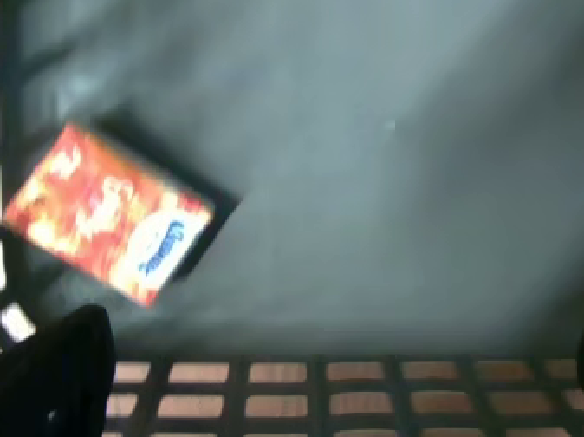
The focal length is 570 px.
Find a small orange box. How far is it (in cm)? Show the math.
Position in the image: (99, 208)
Opposite edges: (35, 171), (184, 256)
Size in pixels = √((184 - 35)² + (256 - 171)²) = 172 px
True size ≈ 7.3 cm
Distance from the camera = focal length × true size / size in pixels = 570 × 7.3 / 172 = 24.2 cm
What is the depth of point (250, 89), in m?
0.273
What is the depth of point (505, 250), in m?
0.291
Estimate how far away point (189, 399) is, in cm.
24.8
